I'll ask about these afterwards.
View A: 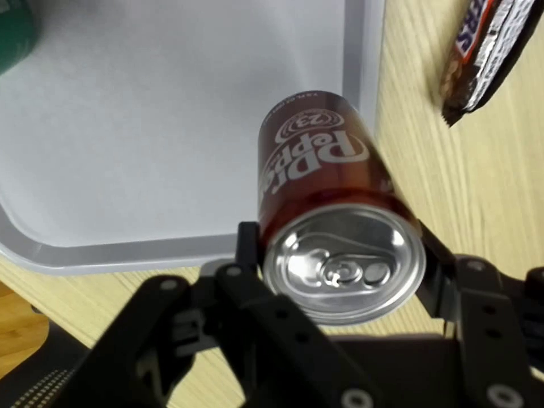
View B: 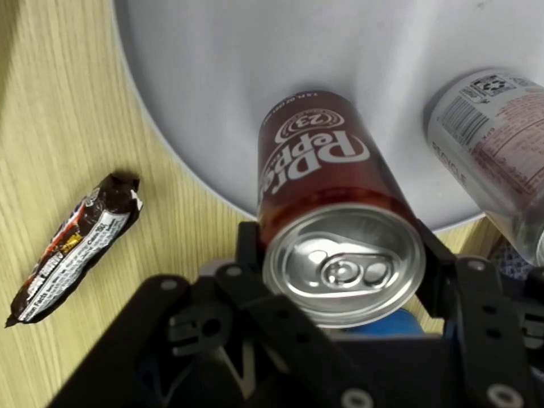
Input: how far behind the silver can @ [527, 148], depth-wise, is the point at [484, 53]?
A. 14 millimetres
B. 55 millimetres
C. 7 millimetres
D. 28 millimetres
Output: B. 55 millimetres
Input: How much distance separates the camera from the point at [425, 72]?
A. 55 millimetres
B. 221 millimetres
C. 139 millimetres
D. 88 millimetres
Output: B. 221 millimetres
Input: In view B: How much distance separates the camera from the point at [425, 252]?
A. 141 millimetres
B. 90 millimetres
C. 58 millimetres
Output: A. 141 millimetres
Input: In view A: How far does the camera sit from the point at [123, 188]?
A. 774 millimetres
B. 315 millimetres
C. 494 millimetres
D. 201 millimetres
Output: B. 315 millimetres
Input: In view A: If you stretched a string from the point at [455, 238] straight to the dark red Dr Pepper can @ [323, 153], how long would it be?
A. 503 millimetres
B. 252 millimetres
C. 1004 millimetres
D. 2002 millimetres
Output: B. 252 millimetres
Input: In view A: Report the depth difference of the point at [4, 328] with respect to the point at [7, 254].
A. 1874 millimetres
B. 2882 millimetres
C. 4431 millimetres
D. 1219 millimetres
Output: D. 1219 millimetres
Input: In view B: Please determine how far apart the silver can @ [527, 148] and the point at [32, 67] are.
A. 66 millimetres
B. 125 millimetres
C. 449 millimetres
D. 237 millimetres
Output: D. 237 millimetres
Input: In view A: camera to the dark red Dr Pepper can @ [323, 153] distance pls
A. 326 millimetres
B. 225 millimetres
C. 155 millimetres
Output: C. 155 millimetres
